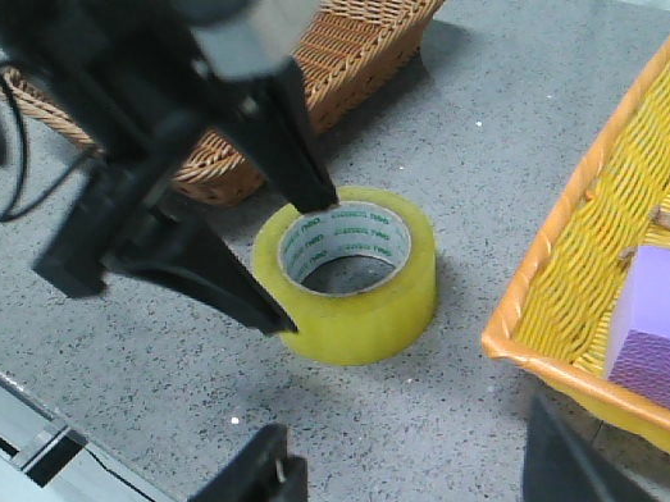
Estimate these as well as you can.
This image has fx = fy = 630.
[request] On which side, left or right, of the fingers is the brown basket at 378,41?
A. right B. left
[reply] B
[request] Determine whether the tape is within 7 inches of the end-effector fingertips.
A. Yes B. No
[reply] B
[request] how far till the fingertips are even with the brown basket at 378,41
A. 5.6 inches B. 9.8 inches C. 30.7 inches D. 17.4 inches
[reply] D
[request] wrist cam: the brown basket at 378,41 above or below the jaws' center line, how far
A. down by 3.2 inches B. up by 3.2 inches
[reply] B
